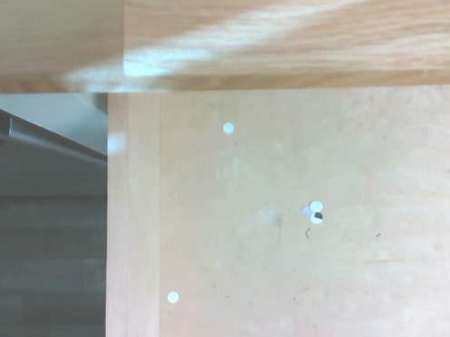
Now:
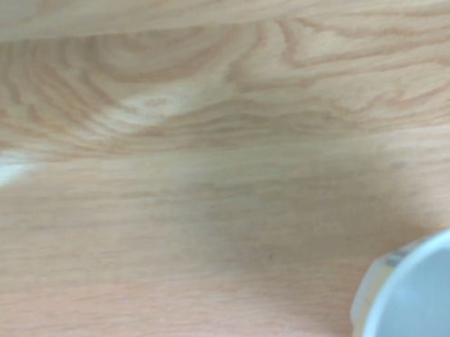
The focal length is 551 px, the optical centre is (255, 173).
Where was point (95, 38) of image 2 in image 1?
out of view
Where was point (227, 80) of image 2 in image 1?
out of view
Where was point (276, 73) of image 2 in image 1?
out of view
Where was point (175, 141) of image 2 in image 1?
out of view
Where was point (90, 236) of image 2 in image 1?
out of view
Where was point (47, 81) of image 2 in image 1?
out of view
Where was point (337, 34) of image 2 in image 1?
out of view
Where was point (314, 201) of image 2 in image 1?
out of view
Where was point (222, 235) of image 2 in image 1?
out of view
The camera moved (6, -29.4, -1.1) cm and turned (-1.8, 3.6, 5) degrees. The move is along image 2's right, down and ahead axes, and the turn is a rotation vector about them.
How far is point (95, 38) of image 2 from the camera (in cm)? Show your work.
Same point in image 1: out of view, so can't triangulate
Estimated depth ≈ 22.2 cm
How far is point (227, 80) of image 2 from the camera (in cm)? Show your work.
Same point in image 1: out of view, so can't triangulate
Estimated depth ≈ 22.1 cm
